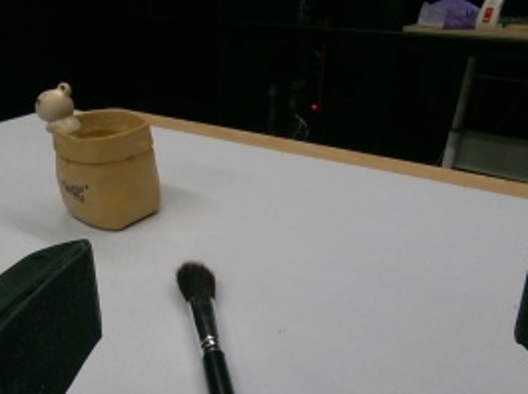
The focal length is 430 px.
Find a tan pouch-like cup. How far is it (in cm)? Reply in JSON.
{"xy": [108, 184], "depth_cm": 32.2}
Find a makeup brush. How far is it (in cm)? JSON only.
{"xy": [196, 283], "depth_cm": 25.9}
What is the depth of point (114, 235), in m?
0.337
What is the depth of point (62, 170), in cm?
33.1
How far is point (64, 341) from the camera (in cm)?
7.6
